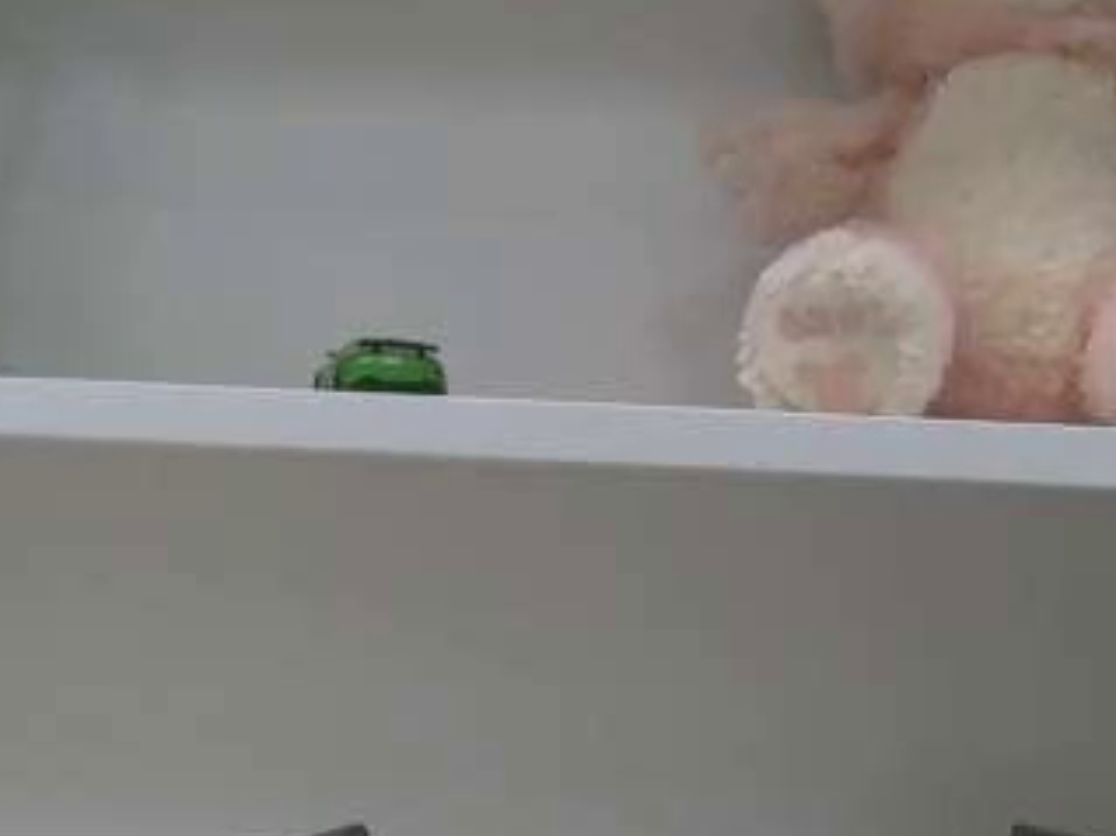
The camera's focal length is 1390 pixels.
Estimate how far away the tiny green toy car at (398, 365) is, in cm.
50.1
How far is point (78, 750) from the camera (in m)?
0.669
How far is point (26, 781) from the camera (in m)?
0.671
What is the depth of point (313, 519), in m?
0.660
